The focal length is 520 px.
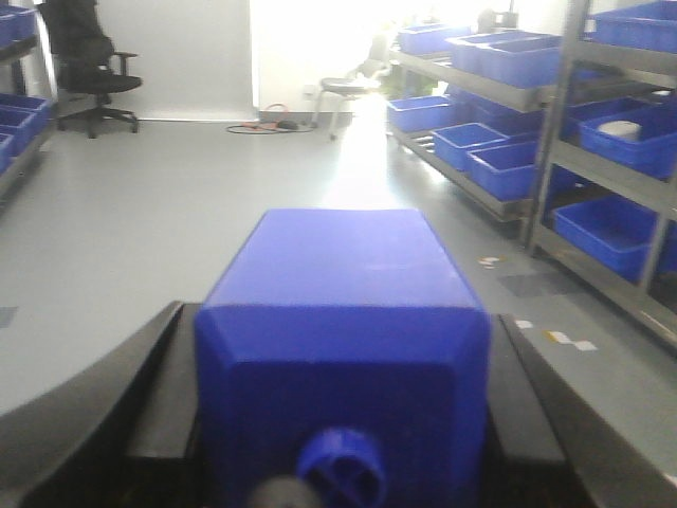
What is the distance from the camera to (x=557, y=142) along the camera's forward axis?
87.76 inches

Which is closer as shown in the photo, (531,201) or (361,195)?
(531,201)

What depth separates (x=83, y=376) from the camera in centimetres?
9.0

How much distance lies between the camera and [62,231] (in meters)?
2.425

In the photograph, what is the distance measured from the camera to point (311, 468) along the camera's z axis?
0.225 feet

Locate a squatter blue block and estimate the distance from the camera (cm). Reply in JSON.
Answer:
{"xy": [344, 316], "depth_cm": 7.7}

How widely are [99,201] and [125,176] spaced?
42.5 cm

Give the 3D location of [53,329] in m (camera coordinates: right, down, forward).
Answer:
(-0.905, 0.331, 1.742)

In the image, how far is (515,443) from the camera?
7.1 cm

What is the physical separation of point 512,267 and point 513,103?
2.445 feet

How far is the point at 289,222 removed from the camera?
0.114 m

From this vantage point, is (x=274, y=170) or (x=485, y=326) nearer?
(x=485, y=326)

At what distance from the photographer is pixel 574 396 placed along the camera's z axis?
0.276 ft

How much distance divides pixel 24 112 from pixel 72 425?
132.85 inches

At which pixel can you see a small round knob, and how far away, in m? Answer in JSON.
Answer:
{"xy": [342, 475], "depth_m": 0.069}

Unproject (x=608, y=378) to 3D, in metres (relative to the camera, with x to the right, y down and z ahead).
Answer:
(0.900, 0.475, 1.683)

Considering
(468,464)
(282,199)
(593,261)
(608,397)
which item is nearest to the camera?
(468,464)

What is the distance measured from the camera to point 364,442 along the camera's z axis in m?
0.071

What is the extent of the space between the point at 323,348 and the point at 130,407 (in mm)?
30
